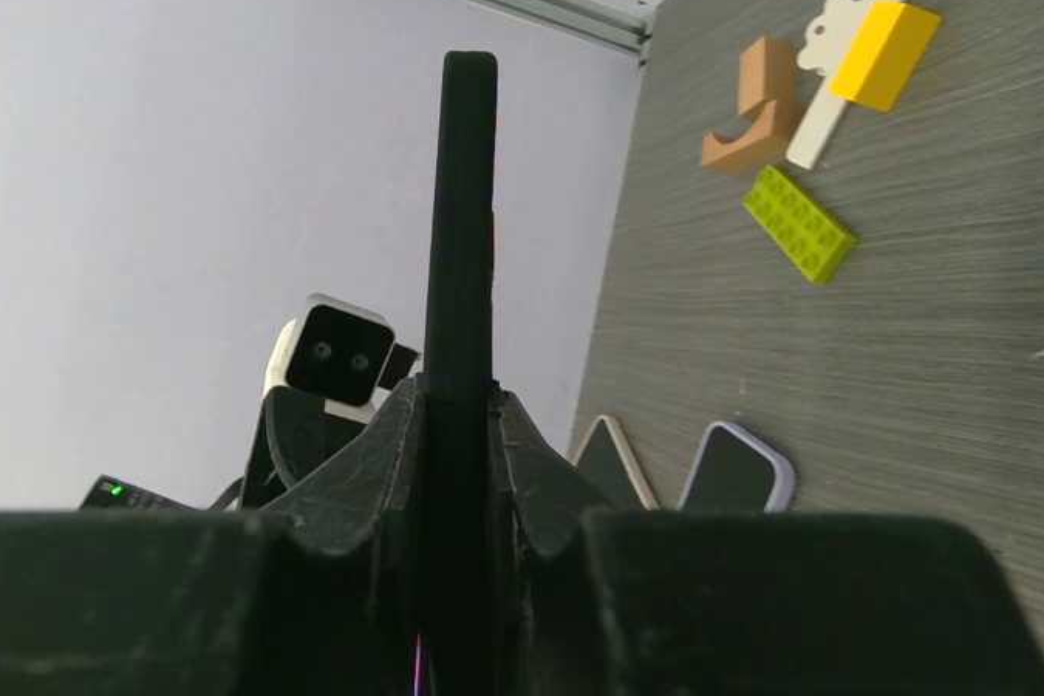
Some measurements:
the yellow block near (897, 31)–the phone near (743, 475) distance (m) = 0.258
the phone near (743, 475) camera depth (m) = 0.402
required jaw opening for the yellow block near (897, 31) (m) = 0.035
